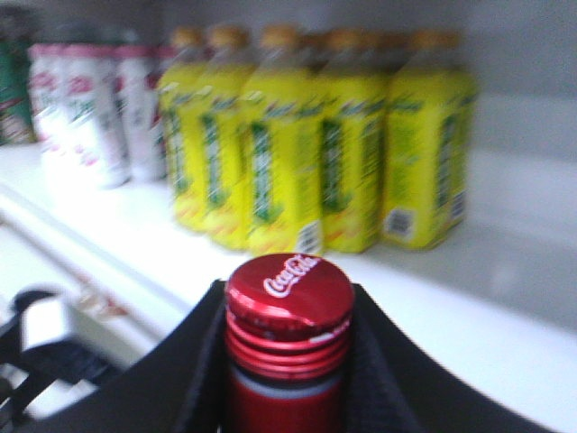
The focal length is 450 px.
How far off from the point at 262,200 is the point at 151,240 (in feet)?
0.573

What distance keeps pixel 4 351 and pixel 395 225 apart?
35.4 cm

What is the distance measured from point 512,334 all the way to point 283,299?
31.8 centimetres

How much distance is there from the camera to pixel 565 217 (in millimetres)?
469

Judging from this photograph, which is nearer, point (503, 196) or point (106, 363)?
point (106, 363)

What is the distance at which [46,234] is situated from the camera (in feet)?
1.768

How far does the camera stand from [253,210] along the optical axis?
16.04 inches

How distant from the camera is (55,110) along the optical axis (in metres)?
0.637

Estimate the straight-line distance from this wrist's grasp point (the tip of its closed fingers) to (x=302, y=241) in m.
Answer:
0.283

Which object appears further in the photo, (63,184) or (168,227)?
(63,184)

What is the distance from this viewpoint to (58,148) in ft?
2.191

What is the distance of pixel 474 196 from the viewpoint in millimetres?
526

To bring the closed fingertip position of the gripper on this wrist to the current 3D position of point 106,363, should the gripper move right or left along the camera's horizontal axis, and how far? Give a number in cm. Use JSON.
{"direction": "left", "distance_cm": 9.2}

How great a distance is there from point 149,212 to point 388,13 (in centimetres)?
39.1

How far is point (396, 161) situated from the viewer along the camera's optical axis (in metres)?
0.443

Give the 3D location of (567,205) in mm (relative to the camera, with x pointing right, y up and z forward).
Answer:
(290, -2, 466)

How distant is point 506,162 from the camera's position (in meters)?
0.495

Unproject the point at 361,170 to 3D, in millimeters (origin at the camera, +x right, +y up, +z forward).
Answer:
(69, 31, 418)

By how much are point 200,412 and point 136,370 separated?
1.6cm

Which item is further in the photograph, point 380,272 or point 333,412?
point 380,272

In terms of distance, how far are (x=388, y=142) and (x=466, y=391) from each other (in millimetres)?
392

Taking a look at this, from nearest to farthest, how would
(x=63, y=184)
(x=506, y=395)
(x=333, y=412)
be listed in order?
(x=333, y=412)
(x=506, y=395)
(x=63, y=184)

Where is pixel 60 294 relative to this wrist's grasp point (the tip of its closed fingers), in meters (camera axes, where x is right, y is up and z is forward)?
(-0.113, -0.015, 0.102)

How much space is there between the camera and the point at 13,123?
3.026 ft

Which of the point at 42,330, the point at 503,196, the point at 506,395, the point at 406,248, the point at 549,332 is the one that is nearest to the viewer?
the point at 42,330

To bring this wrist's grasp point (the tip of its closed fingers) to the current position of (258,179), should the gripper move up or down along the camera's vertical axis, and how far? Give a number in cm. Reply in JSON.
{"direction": "up", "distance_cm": 5.1}

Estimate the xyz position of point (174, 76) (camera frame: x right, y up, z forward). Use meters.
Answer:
(-0.115, 0.129, 0.455)
